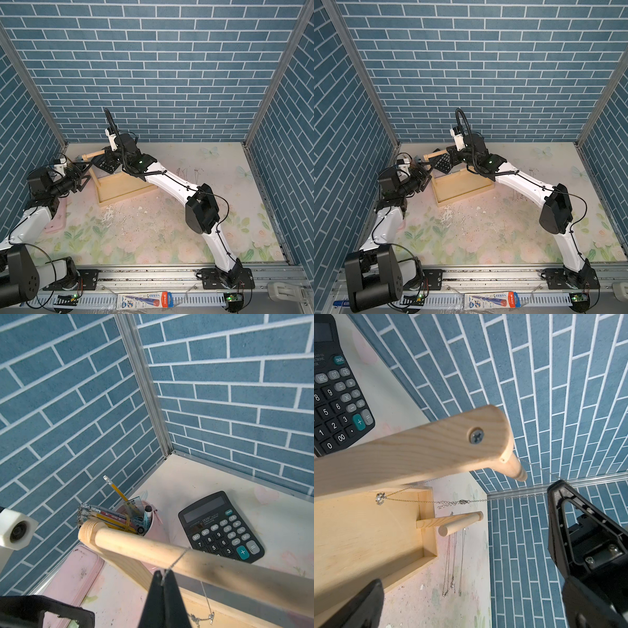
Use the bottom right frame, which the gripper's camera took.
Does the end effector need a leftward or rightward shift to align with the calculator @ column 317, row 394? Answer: Left
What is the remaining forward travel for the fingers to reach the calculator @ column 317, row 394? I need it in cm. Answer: 18.4 cm
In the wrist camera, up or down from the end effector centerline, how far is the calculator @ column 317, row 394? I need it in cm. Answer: Up by 7.1 cm
